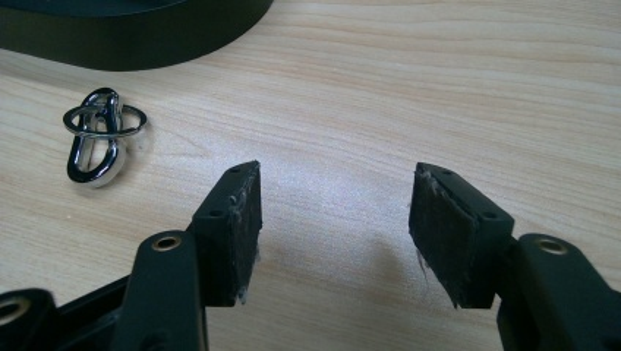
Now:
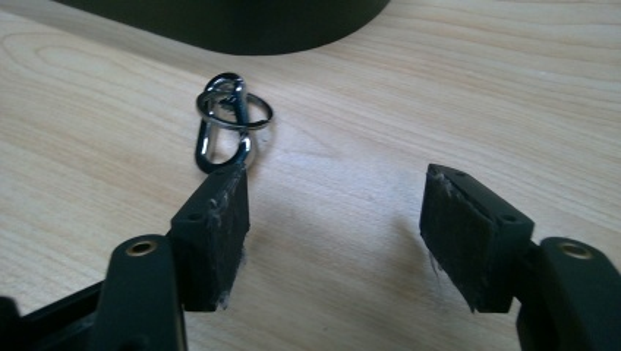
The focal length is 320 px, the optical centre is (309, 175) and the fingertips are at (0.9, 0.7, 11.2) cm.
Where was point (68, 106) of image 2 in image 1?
out of view
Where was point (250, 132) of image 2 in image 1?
[118, 140]
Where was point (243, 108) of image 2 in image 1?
[115, 119]
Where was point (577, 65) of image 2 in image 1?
[428, 55]
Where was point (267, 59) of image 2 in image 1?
[147, 72]
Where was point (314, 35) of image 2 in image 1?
[193, 48]
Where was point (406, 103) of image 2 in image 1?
[275, 101]
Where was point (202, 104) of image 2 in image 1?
[76, 118]
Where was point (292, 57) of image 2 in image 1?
[171, 69]
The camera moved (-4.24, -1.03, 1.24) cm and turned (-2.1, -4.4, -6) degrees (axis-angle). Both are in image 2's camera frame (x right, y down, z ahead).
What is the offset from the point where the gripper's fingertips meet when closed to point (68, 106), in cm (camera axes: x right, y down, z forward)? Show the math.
Same point in image 1: out of view, so can't triangulate
Estimated depth ≈ 13.7 cm
Right of the camera ≈ -10.5 cm
Down from the camera ≈ -3.0 cm
Offset = (right, down, depth) - fingertips = (-10.5, -3.0, 13.7) - (0.9, 0.7, 11.2) = (-11.4, -3.7, 2.5) cm
Between the fingers? no
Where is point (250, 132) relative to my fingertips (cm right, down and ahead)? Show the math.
Same point in image 1: (118, 140)
Lens distortion: small
With the camera's turn undone = (118, 140) rotated by (2.1, 4.4, 6) degrees = (154, 112)
Shift in x = 154 - 250 = -96 px
Pixels from centre = 154 - 309 = -155 px
Depth = (focal length · move right - pixels from centre · move ahead) / shift = (320 · (-4.24) - (-155) · 1.24) / (-96) = (-1356.8 - (-192.2)) / (-96) = -1164.6 / (-96) = 12.1 cm
Right of the camera = (x - centre x) · depth / focal length = (250 - 309) · 12.1 / 320 = -2.2 cm
Down from the camera = (y - centre y) · depth / focal length = (132 - 175) · 12.1 / 320 = -1.6 cm
Offset = (right, down, depth) - fingertips = (-2.2, -1.6, 12.1) - (0.9, 0.7, 11.2) = (-3.1, -2.3, 0.9) cm
Between the fingers? no
